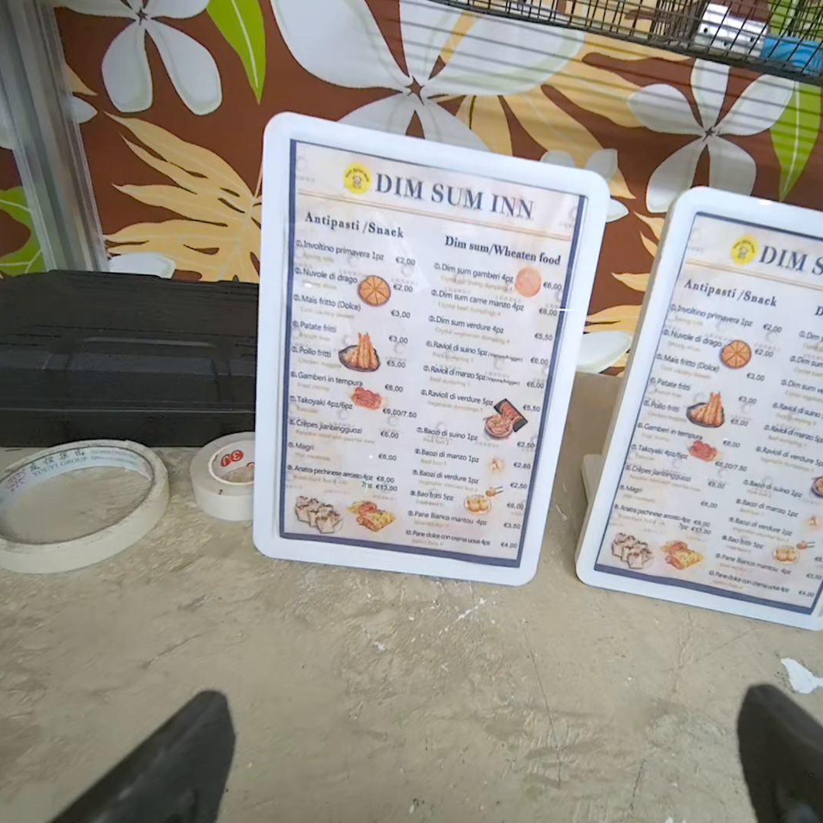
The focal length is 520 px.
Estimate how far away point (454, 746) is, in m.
0.242
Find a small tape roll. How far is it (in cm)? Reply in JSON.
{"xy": [224, 480], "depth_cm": 32.1}
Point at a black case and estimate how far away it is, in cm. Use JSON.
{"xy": [88, 356], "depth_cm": 31.9}
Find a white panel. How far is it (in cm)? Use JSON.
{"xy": [270, 325], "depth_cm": 26.4}
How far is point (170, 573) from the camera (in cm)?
28.7
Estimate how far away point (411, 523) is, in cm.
30.1
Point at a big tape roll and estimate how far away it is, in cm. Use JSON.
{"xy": [73, 504], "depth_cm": 31.1}
